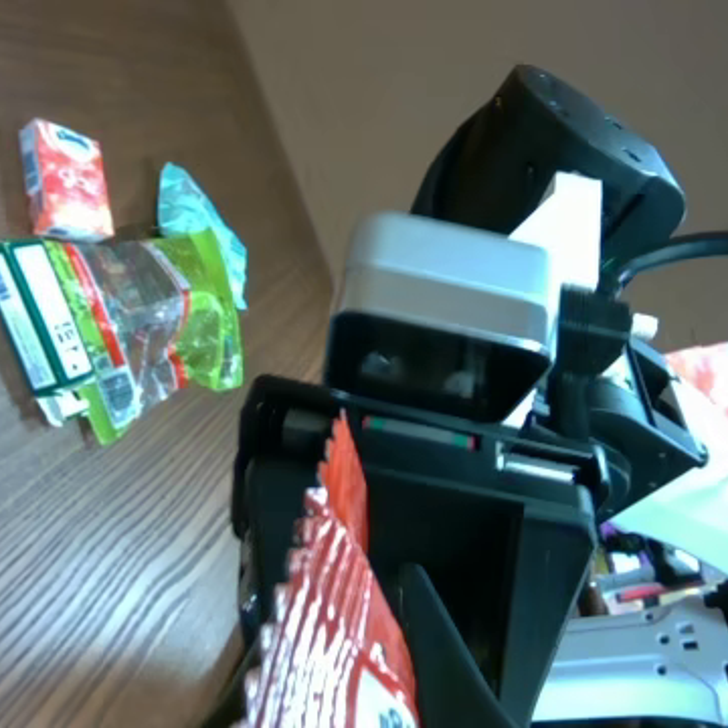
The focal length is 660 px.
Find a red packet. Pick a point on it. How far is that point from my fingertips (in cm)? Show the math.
Where the fingertips would meet: pixel (356, 597), depth ≈ 9.5 cm
Red packet: pixel (59, 152), depth ≈ 43.1 cm
Ahead = object depth - fingertip depth = 43.1 - 9.5 = 33.6 cm
Right of the fingertips ≈ -20.0 cm
Down from the fingertips ≈ -17.5 cm
Straight-line distance = √(ahead² + right² + down²) = √(33.6² + (-20.0)² + (-17.5)²) = 42.8 cm
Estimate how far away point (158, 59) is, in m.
0.631
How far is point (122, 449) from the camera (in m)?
0.463
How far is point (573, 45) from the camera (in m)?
0.773
